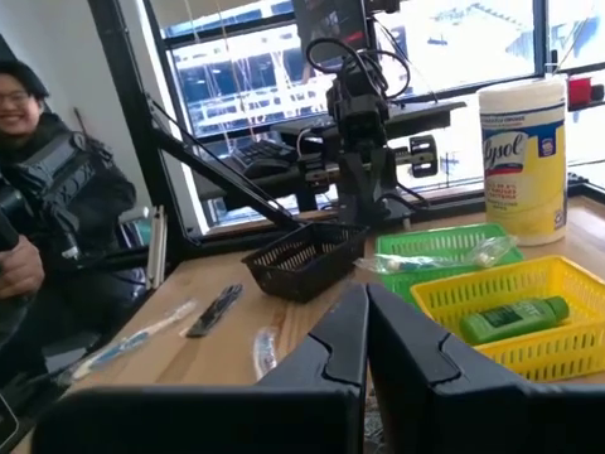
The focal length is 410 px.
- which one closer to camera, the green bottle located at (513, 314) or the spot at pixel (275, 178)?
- That's the green bottle located at (513, 314).
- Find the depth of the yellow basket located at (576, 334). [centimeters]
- Around 27.9 centimeters.
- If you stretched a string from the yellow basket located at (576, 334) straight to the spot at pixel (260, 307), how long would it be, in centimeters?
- ~35.5 centimeters
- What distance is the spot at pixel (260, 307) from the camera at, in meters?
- About 0.530 meters.
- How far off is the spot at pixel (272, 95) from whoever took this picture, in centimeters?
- About 323.2 centimeters from the camera.
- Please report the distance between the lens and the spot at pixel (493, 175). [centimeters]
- Somewhere near 52.7 centimeters.
